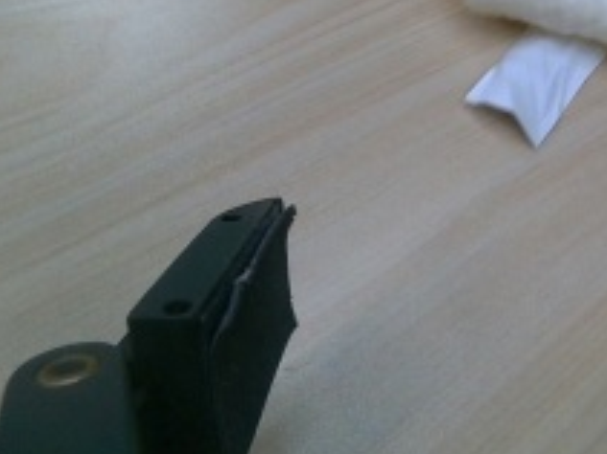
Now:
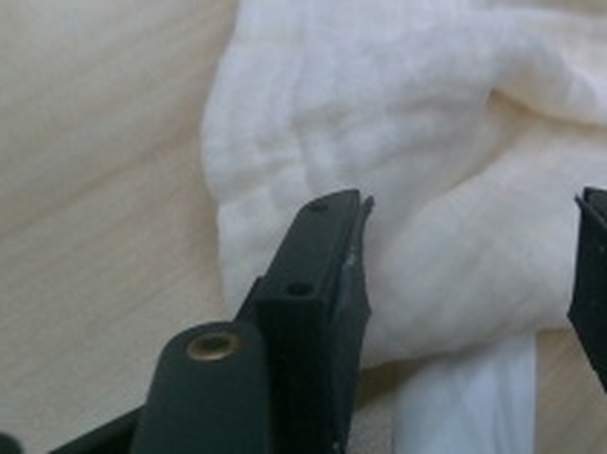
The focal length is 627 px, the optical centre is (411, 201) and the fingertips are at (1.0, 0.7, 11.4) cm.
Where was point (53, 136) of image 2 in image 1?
[132, 154]
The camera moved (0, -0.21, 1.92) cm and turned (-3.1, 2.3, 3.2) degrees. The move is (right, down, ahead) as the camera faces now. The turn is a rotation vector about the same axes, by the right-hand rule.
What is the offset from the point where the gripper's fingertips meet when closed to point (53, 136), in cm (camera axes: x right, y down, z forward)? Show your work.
Same point in image 1: (132, 154)
Lens distortion: small
Without the rotation = (132, 154) rotated by (3.1, -2.3, -3.2) degrees = (97, 135)
Parallax in x = 97 - 53 = 44 px
Pixels from centre = 97 - 411 = -314 px
Depth = (focal length · move right - pixels from centre · move ahead) / parallax = (627 · 0 - (-314) · 1.92) / 44 = (0 - (-602.88)) / 44 = 602.88 / 44 = 13.7 cm
Right of the camera = (x - centre x) · depth / focal length = (53 - 411) · 13.7 / 627 = -7.8 cm
Down from the camera = (y - centre y) · depth / focal length = (136 - 201) · 13.7 / 627 = -1.4 cm
Offset = (right, down, depth) - fingertips = (-7.8, -1.4, 13.7) - (1.0, 0.7, 11.4) = (-8.8, -2.1, 2.3) cm
Between the fingers? no
